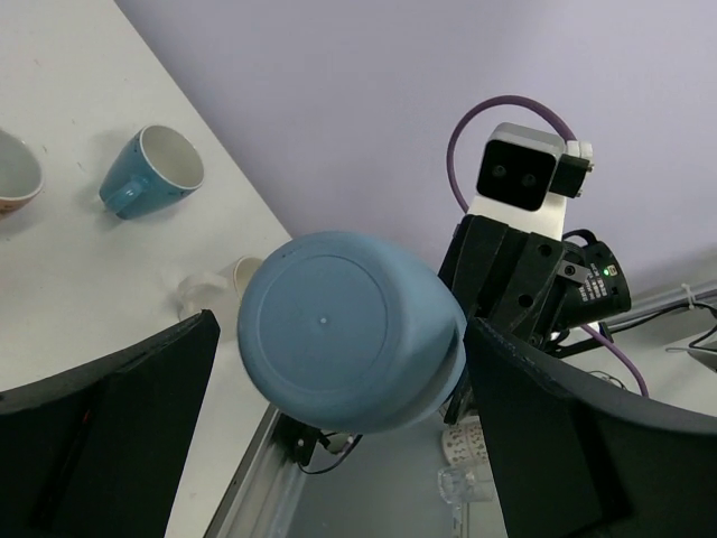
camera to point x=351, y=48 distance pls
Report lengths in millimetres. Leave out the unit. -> 665
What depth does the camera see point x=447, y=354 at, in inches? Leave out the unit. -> 5.5
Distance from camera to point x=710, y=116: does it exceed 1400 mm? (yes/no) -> no
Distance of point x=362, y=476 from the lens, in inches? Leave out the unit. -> 27.4
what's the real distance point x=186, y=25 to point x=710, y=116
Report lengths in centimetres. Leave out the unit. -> 79.7
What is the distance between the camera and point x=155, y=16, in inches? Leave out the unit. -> 27.5
